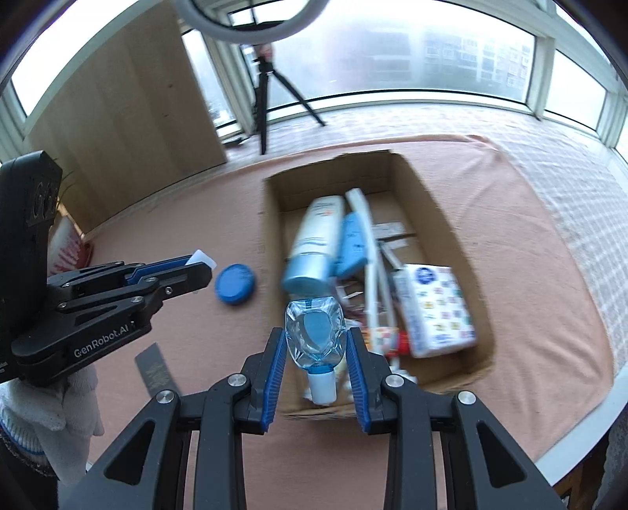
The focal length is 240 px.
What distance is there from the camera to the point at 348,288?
0.761 ft

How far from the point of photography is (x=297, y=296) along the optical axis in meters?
0.23

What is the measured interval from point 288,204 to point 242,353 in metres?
0.19

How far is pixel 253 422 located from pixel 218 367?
20.2 centimetres

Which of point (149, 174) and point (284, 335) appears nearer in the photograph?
point (284, 335)

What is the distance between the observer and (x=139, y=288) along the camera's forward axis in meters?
0.10

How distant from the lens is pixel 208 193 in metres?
0.39

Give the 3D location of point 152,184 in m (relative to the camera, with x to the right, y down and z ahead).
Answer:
(-0.377, -0.203, 0.442)

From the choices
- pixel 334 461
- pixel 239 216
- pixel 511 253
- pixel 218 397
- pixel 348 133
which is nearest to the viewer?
pixel 218 397

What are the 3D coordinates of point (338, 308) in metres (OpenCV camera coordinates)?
(0.012, 0.018, 0.119)

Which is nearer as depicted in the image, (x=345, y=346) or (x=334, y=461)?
(x=345, y=346)

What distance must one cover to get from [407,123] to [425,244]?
33.2 cm

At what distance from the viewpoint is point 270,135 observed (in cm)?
46.8

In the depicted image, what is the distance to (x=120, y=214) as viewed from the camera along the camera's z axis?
0.46 meters

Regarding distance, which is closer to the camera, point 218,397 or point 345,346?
point 218,397

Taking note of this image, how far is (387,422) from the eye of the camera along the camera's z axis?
0.06 m

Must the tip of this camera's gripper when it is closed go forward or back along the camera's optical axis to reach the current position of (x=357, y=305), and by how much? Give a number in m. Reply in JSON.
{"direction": "forward", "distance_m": 0.095}

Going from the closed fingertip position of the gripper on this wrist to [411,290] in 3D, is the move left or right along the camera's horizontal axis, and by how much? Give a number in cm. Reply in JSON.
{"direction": "right", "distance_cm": 7.5}

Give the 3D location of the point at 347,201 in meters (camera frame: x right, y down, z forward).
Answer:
(0.043, -0.091, 0.304)

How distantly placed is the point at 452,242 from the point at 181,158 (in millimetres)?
508

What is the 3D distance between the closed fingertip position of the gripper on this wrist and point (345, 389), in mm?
98

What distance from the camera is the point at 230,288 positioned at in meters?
0.27

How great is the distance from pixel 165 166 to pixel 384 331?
525 millimetres

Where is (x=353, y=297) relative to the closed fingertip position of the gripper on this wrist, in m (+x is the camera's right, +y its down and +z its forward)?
(0.036, -0.012, 0.099)

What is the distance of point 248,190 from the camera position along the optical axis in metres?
0.37

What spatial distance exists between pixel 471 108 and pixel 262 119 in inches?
21.18

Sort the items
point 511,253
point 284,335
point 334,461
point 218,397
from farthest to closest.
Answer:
point 511,253 → point 334,461 → point 284,335 → point 218,397
